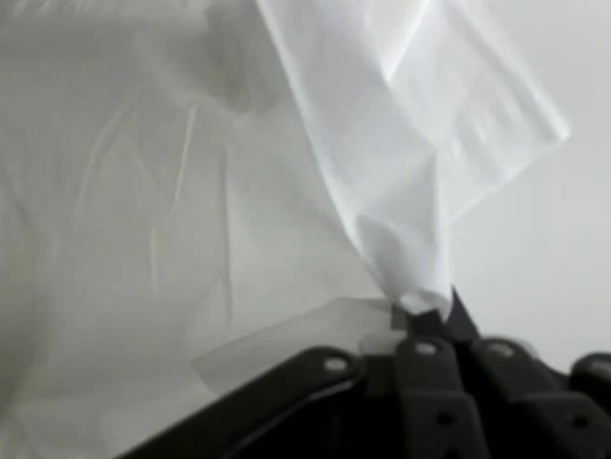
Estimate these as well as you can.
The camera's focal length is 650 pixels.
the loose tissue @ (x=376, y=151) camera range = 6.9 inches
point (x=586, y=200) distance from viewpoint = 9.2 inches
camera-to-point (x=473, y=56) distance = 9.2 inches
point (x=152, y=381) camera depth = 10.4 inches
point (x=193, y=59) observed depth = 9.8 inches
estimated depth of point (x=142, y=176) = 10.1 inches
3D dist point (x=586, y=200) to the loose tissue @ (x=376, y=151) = 4.0 inches
